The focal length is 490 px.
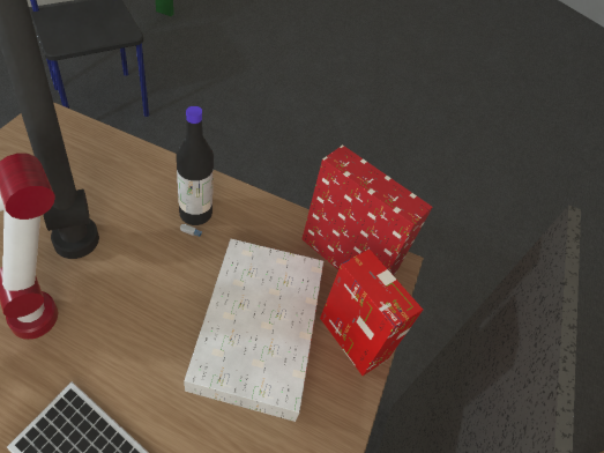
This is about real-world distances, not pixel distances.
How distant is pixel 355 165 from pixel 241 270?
30.4 centimetres

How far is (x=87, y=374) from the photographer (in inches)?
33.83

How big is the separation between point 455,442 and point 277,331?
1.311 ft

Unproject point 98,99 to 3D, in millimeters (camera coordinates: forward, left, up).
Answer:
(2468, 1083, 672)

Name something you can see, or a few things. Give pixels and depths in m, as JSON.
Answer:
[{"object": "bottle", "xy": [194, 172], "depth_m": 0.952}, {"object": "box", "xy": [258, 331], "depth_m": 0.910}]

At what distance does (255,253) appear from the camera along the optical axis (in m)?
1.01

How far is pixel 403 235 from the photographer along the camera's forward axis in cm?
87.7

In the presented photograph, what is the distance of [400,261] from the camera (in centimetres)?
99.2

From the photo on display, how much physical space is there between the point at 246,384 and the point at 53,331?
14.91 inches

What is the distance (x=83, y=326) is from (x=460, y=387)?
0.78 metres

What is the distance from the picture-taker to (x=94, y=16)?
2.14 metres

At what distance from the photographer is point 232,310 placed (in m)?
0.93

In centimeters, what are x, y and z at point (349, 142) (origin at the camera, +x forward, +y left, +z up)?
(254.7, -24.4, 43.6)

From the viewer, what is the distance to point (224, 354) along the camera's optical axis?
2.866 ft

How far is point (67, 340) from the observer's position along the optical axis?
888mm
